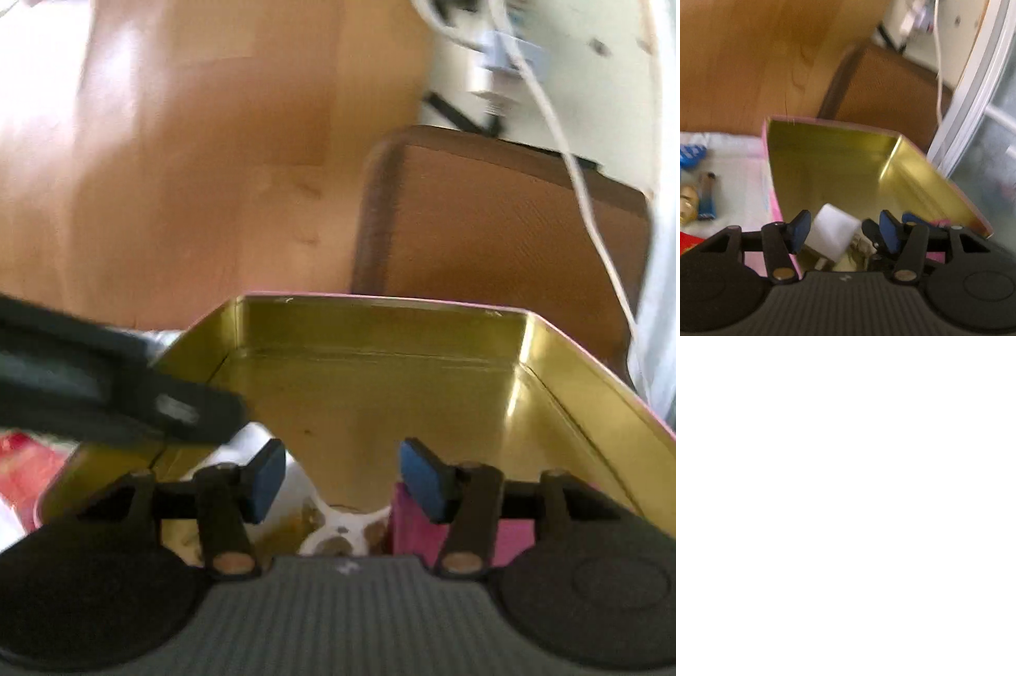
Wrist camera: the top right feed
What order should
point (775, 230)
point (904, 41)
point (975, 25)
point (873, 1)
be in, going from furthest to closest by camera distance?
point (975, 25) → point (904, 41) → point (873, 1) → point (775, 230)

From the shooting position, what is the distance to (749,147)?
339 mm

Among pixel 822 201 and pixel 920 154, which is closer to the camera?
pixel 822 201

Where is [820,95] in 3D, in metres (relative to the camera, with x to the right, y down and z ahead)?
(-0.055, -0.145, 0.393)

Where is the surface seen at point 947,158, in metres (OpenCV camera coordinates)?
(0.297, -0.027, 0.566)

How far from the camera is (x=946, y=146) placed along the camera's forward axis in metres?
0.569

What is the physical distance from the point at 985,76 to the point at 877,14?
13.98 inches

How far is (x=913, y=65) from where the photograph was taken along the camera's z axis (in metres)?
0.415

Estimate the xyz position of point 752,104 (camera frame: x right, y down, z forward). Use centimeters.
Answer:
(-17.9, -12.0, 35.0)

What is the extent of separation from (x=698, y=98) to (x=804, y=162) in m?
0.238

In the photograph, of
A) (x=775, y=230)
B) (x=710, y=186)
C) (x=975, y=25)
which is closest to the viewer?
(x=775, y=230)

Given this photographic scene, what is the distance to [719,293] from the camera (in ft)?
0.149

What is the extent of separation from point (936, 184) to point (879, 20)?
0.343m

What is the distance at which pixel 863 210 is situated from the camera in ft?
1.035

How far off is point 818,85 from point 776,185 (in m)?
0.213

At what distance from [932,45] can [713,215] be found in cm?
55.8

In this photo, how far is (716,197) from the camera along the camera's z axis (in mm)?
225

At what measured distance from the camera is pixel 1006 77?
1.303 feet

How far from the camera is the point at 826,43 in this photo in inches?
12.88

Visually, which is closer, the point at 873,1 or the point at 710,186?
the point at 710,186

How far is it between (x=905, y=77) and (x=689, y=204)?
45.4cm

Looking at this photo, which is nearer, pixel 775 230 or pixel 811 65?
pixel 775 230

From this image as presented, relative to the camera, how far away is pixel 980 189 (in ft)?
1.585
